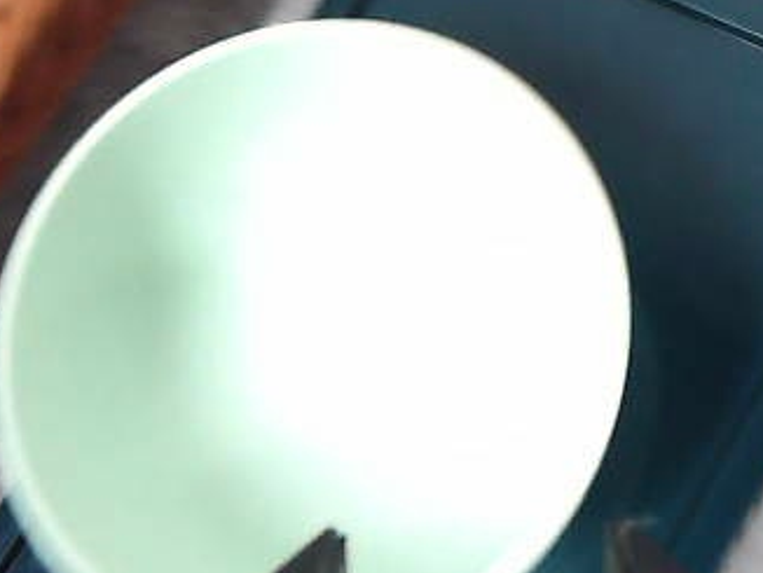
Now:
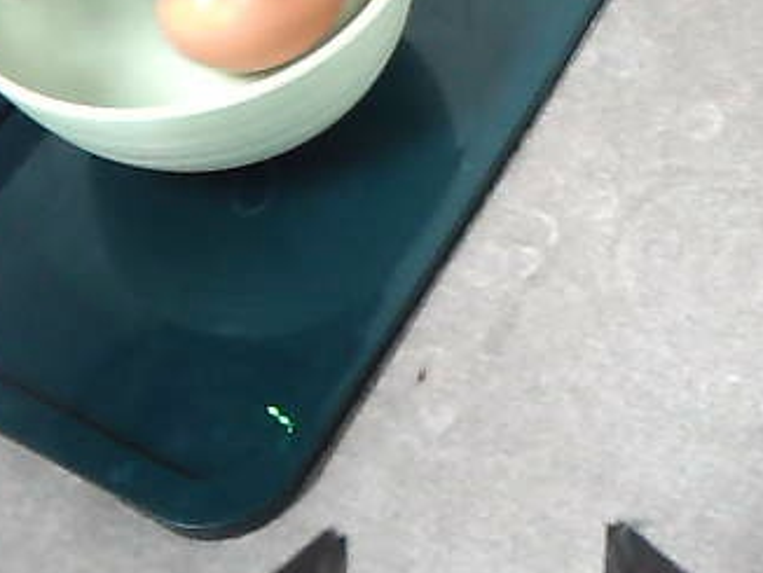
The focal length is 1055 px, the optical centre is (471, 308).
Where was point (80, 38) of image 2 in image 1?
[176, 386]
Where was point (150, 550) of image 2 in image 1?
out of view
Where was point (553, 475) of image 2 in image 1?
out of view
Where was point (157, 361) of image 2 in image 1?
out of view
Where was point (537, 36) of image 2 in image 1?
out of view
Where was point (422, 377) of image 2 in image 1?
out of view
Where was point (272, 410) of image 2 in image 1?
out of view
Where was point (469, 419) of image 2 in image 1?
out of view
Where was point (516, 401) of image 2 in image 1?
out of view
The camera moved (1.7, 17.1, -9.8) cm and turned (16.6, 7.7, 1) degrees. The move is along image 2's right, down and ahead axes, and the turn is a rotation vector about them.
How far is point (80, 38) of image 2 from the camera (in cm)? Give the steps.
In image 1: (176, 386)
Lens distortion: small
With the camera's turn undone = (176, 386) rotated by (-16.6, -7.7, -1) degrees = (-7, 730)
Disparity in y = 730 - 38 = 692 px
Pixels from centre = 730 - 308 = 422 px
Depth = (focal length · move down - pixels from centre · move ahead) / disparity = (1055 · 17.1 - 422 · (-9.8)) / 692 = (18040.5 - (-4135.6)) / 692 = 22176.1 / 692 = 32.0 cm
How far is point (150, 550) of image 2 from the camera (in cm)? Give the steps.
In image 1: out of view, so can't triangulate
Depth ≈ 27.1 cm
